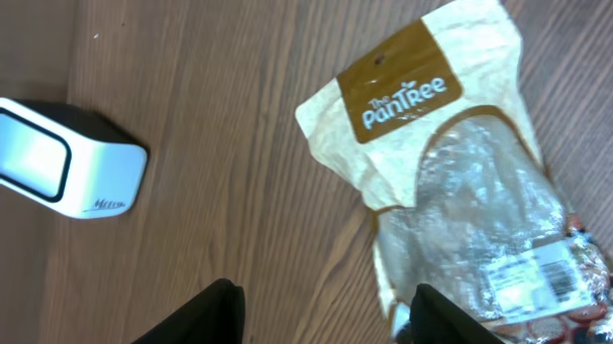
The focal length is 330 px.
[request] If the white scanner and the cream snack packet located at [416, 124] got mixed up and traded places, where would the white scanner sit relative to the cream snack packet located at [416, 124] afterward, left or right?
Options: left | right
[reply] right
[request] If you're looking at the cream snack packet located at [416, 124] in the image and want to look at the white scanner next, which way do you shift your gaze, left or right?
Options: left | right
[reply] left
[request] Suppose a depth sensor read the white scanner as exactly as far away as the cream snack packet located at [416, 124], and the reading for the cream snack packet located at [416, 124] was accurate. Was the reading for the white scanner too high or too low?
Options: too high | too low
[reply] too low
